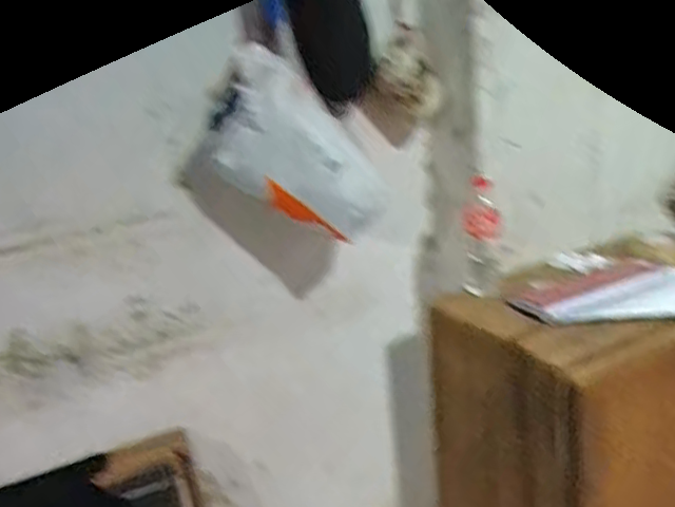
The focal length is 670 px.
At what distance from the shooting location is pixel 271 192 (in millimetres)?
1239

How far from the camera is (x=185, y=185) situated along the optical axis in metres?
1.242

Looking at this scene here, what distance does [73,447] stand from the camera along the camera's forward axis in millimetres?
1264

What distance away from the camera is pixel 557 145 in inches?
52.77

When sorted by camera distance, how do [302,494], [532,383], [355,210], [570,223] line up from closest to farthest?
[532,383] < [355,210] < [570,223] < [302,494]

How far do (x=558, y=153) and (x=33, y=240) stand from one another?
38.85 inches

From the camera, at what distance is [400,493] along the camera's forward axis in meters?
1.673

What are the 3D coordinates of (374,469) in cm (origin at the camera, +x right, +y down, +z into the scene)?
(9.3, 53.3, 166.0)

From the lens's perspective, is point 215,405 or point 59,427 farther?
point 215,405

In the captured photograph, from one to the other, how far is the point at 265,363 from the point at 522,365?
56.1 cm

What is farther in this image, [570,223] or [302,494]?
[302,494]

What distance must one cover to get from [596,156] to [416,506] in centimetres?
93.6

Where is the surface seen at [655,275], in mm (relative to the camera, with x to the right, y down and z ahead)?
(568, 39, 1199)

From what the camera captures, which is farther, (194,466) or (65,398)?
(194,466)

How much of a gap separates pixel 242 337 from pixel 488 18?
78.1 centimetres

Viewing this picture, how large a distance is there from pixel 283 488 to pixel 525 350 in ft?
2.394

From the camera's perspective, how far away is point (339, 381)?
1.570 meters

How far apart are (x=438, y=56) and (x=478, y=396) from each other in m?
0.654

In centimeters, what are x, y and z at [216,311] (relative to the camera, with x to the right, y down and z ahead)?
(-24.2, 11.5, 134.3)

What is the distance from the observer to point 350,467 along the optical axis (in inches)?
64.55

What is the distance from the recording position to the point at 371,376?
1613 millimetres

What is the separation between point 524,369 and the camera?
1.166 metres

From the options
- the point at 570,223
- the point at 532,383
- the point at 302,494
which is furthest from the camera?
the point at 302,494
